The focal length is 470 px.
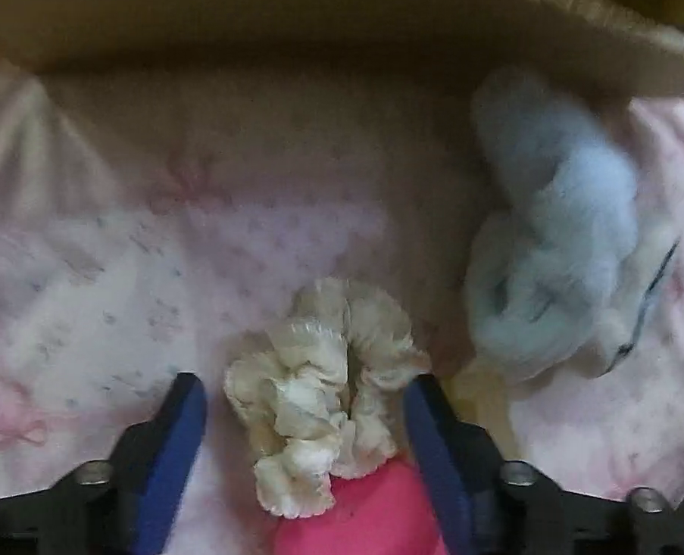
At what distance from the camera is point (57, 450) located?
108 millimetres

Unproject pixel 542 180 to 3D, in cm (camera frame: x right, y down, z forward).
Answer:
(5.0, -2.3, 10.7)

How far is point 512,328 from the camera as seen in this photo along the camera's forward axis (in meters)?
0.118

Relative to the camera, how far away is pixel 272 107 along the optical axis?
0.455 feet

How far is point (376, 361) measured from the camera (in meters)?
0.126

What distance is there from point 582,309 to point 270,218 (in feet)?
0.294

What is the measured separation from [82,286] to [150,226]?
0.026 m

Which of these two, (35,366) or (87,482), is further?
(35,366)

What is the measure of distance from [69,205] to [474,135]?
0.453 feet

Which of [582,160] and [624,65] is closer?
[582,160]

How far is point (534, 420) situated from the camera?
14.9 cm

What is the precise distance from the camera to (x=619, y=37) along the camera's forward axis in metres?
0.089

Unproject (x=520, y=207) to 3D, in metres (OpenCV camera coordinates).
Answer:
(0.049, -0.019, 0.121)

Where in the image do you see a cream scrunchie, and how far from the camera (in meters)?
[323,389], 0.110 meters

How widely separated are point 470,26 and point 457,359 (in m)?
0.101

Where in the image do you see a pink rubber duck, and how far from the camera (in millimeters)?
[357, 548], 96 millimeters

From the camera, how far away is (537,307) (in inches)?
4.41

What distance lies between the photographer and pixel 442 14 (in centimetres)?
9.3
